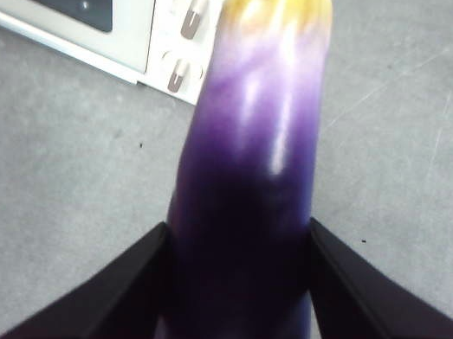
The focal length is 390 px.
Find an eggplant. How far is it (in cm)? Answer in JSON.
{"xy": [255, 128], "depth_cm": 9.5}
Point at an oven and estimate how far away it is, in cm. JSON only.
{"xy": [137, 6], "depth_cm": 30.1}
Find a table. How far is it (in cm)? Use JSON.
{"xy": [38, 158], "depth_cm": 35.4}
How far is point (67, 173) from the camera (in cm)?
35.6
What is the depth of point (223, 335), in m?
0.093
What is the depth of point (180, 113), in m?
0.415
